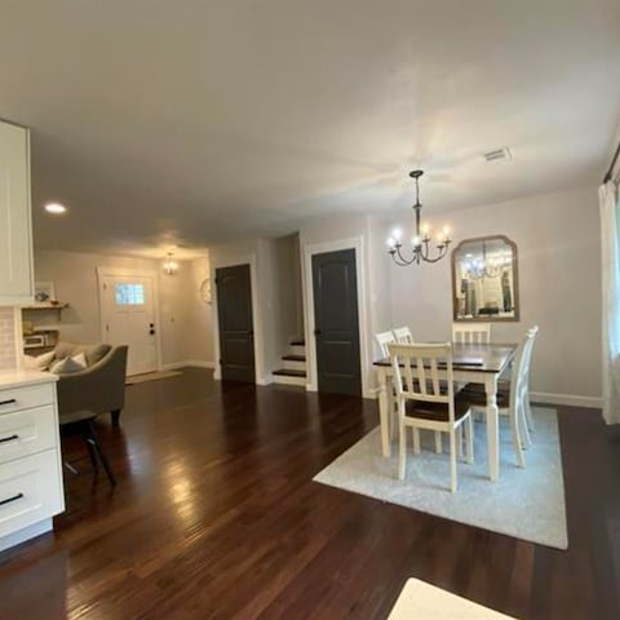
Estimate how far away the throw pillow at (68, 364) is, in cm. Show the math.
Edge pixels: (49, 371), (86, 360)
Physical span ~ 37.6 cm
Apparent span = sqrt((86 - 49)**2 + (371 - 360)**2) = 39 px
Focal length ~ 410 px
Depth = focal length * physical span / apparent span = 410 * 37.6 / 39 = 395.3 cm
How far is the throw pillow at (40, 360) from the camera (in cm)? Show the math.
Edge pixels: (23, 363), (54, 359)
Physical span ~ 34.3 cm
Apparent span = sqrt((54 - 23)**2 + (363 - 359)**2) = 31 px
Depth = focal length * physical span / apparent span = 410 * 34.3 / 31 = 453.6 cm
